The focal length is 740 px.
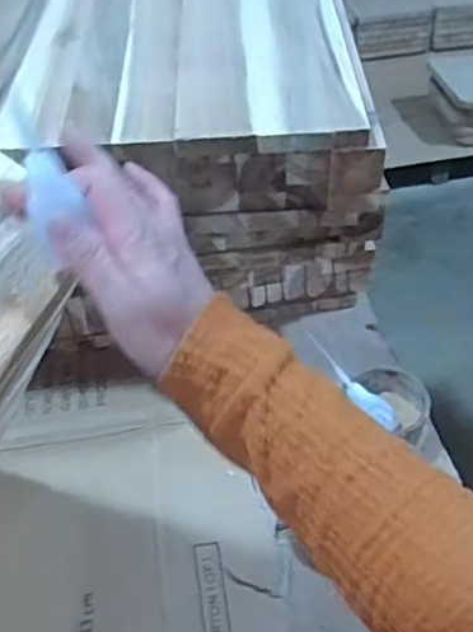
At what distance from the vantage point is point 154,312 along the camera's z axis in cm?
36.4

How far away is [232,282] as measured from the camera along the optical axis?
2.622 ft

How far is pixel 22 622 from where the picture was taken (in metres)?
0.611

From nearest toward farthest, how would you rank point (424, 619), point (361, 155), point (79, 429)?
point (424, 619) < point (361, 155) < point (79, 429)

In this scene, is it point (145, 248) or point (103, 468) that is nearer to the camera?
point (145, 248)

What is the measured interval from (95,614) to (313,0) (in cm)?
61.1

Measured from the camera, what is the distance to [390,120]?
2.377 m

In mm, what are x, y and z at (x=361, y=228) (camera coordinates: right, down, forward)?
(125, -88, 749)

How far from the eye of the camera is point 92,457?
0.727 meters

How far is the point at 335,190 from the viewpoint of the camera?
0.623 m

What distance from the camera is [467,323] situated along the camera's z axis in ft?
6.375

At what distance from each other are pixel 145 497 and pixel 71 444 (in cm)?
10.1

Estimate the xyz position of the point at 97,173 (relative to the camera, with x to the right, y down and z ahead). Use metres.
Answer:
(-0.070, -0.071, 0.367)

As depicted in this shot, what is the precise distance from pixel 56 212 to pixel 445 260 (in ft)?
6.869

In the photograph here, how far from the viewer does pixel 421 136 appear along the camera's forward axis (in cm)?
243.9

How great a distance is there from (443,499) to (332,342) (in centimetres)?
48.0

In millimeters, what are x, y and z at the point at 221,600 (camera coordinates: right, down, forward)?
(-12, 236, 617)

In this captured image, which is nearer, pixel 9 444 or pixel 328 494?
pixel 328 494

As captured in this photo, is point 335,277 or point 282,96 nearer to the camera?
point 282,96

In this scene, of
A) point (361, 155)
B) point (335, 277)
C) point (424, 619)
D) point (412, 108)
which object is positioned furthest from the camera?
point (412, 108)

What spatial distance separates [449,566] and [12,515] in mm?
461

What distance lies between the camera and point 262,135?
579 mm
